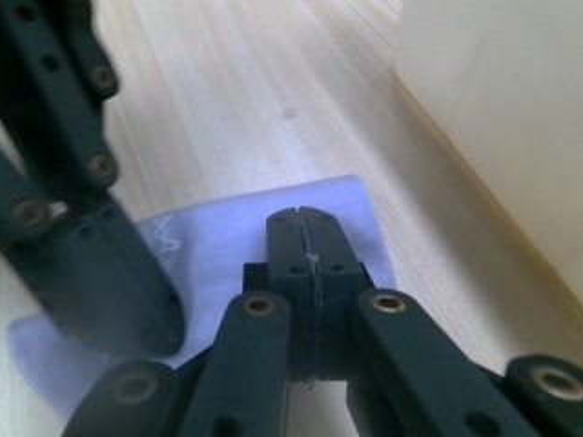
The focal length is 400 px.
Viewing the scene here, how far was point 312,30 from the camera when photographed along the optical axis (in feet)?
0.63

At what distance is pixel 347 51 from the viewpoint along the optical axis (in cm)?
18.3

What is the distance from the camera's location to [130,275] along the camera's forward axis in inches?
3.26

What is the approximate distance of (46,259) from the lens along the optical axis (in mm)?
69

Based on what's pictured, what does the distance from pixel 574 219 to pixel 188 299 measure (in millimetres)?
108

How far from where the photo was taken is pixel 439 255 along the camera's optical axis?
0.434ft

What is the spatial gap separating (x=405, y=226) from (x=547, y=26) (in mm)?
67

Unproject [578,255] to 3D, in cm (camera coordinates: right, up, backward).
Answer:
(7.8, -1.0, -11.4)

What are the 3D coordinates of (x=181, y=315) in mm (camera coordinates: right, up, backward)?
(-28, -25, -99)

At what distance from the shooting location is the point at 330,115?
16.4 cm

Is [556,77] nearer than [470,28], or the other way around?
[556,77]

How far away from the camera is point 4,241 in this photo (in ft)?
0.21

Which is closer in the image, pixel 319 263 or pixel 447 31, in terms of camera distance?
pixel 319 263

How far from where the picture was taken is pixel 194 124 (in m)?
0.17

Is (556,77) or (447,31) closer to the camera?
(556,77)

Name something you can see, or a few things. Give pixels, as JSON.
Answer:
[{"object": "cloth", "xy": [225, 237]}]

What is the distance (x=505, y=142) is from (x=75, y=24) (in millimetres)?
119

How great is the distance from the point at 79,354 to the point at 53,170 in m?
0.06
